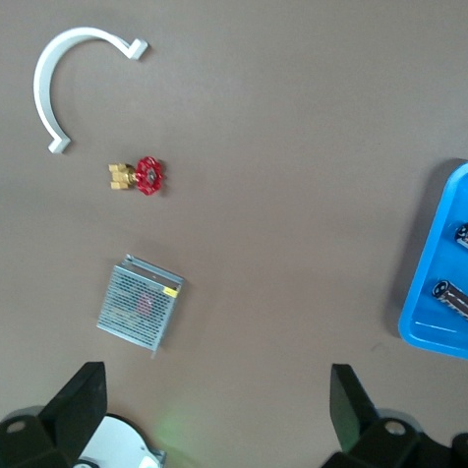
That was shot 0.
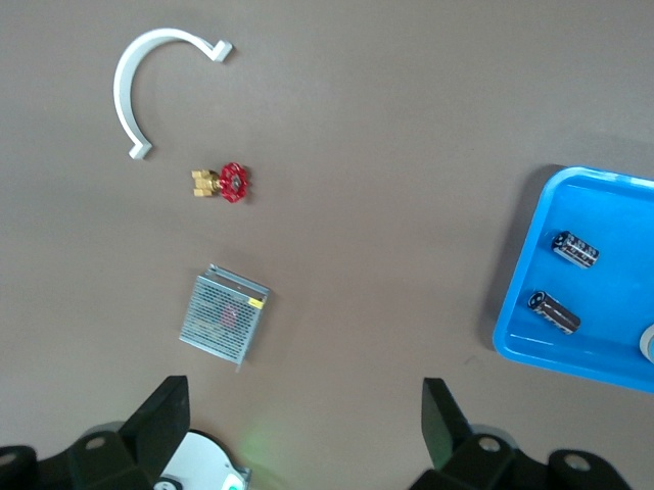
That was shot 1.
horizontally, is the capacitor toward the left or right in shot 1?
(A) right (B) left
(A)
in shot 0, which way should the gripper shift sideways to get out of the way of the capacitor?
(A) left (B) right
(A)
